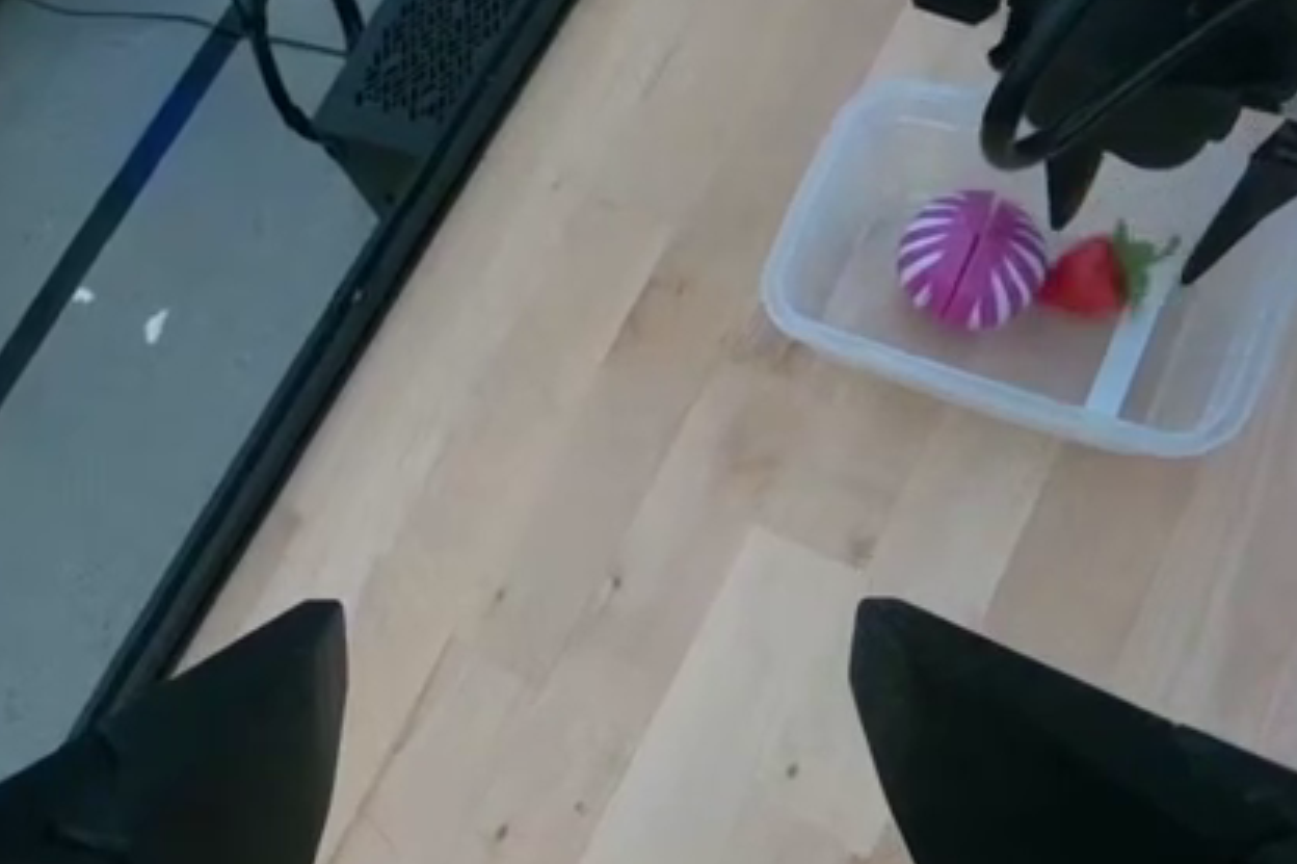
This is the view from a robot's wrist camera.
* **the pink-and-white striped fruit at column 968, row 251 width:** 5.4 centimeters
* **the small strawberry at column 1102, row 276 observed depth:** 38.5 centimeters
* **3D dist the small strawberry at column 1102, row 276 to the pink-and-white striped fruit at column 968, row 251:** 5.2 centimeters
